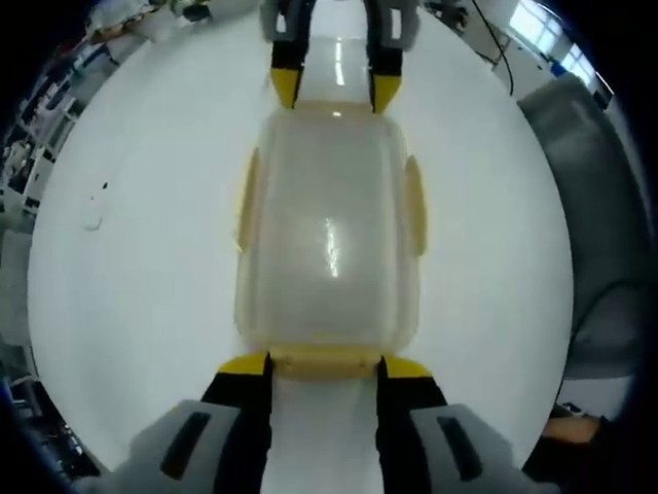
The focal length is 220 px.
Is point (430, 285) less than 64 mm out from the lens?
no
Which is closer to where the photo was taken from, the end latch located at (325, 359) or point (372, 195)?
end latch located at (325, 359)
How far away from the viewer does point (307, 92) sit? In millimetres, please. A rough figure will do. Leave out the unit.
165
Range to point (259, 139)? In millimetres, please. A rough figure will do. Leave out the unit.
150
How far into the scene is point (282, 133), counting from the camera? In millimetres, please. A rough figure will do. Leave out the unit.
148
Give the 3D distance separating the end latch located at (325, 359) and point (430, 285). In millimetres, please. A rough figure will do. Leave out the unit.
84
